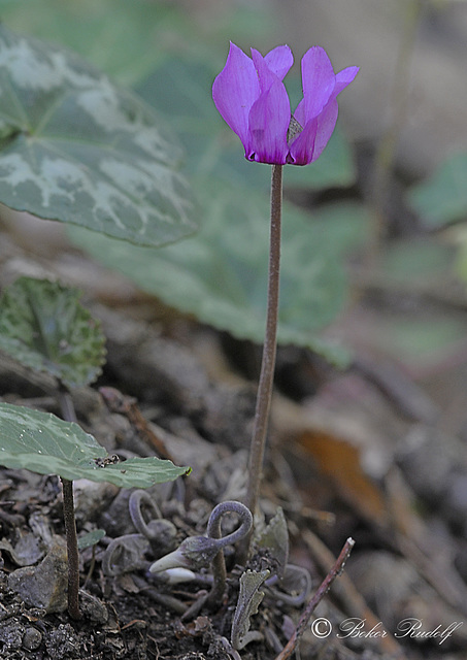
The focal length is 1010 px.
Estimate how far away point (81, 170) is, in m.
0.28
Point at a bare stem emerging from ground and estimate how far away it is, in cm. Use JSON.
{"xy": [267, 351], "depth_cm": 23.4}
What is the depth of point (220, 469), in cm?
29.6
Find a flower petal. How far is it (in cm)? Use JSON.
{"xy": [236, 91], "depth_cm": 21.6}
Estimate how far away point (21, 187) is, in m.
0.25
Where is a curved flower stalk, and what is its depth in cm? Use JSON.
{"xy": [274, 146], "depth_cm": 21.6}
